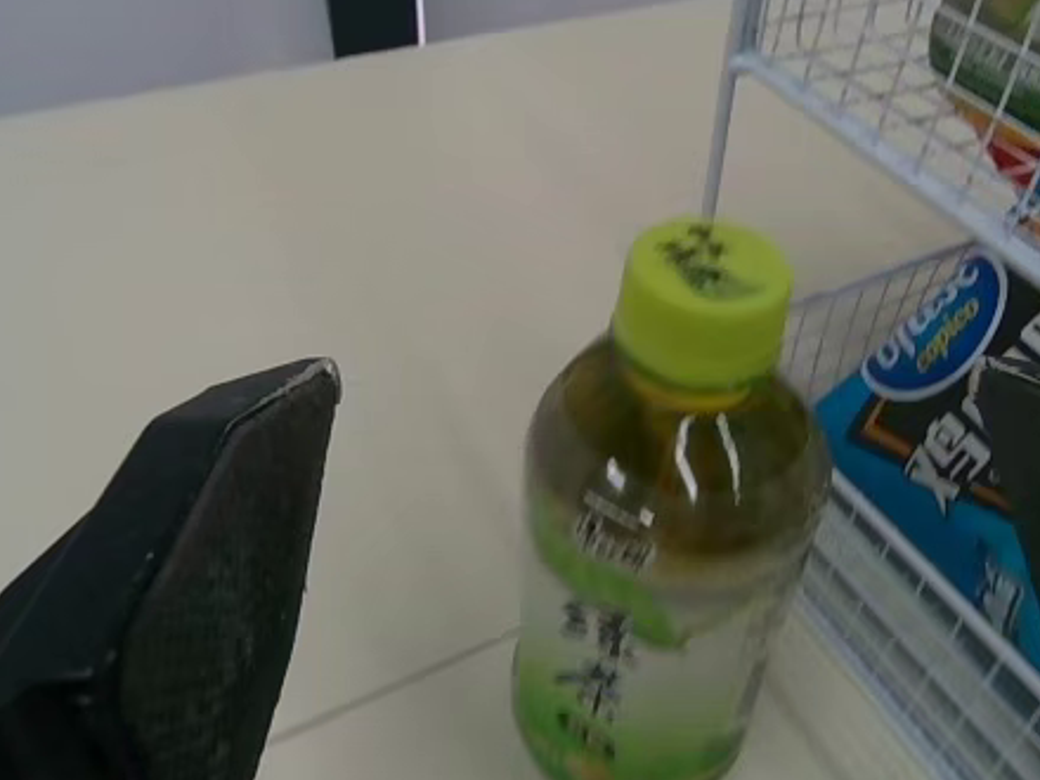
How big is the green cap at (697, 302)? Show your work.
True size: about 2.9 cm
Endpoints: (620, 289), (786, 319)
Size in the image = sqrt((786 - 620)^2 + (319 - 289)^2) = 169 px
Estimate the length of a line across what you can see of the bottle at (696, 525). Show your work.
True size: about 5.7 cm
Endpoints: (526, 467), (801, 561)
Size in the image = sqrt((801 - 526)^2 + (561 - 467)^2) = 291 px
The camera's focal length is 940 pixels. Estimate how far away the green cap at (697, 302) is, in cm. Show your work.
Distance from the camera = focal length * true size / size in the image = 940 * 2.9 / 169 = 16.1 cm
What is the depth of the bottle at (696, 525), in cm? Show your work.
Distance from the camera = focal length * true size / size in the image = 940 * 5.7 / 291 = 18.4 cm
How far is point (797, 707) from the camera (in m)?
0.263
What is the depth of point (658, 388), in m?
0.169
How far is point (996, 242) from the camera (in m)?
0.181
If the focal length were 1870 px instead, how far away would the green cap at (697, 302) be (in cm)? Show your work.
Distance from the camera = focal length * true size / size in the image = 1870 * 2.9 / 169 = 32.1 cm
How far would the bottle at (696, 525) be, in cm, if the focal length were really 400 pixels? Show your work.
Distance from the camera = focal length * true size / size in the image = 400 * 5.7 / 291 = 7.8 cm
